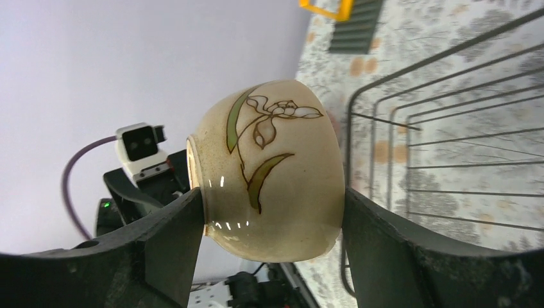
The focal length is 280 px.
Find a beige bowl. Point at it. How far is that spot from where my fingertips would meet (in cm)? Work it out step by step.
Where the fingertips would meet: at (273, 191), depth ≈ 14.9 cm
Beige bowl: at (272, 170), depth ≈ 12.5 cm
Ahead = object depth − fingertip depth = 12.5 − 14.9 = -2.4 cm
Right of the fingertips ≈ 0.0 cm
Down from the fingertips ≈ -1.2 cm
Total distance = √(ahead² + right² + down²) = √((-2.4)² + 0.0² + (-1.2)²) = 2.7 cm
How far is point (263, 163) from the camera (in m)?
0.13
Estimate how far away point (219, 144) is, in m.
0.13
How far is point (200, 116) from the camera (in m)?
0.76
